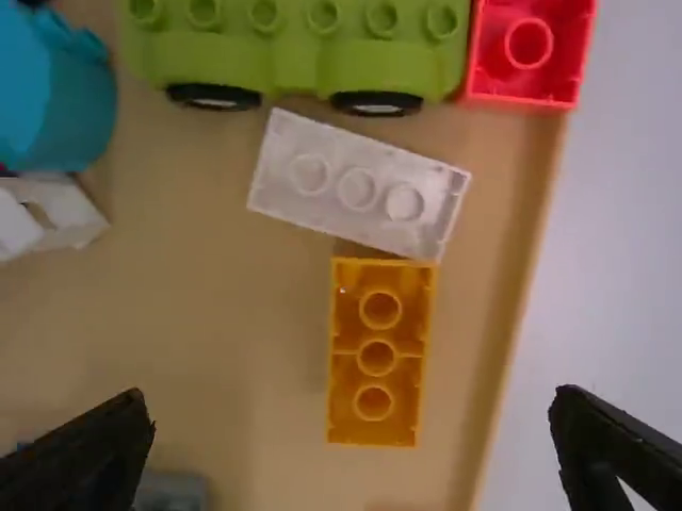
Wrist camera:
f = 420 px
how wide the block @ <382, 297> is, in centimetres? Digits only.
3.1

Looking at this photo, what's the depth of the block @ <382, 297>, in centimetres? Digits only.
13.5

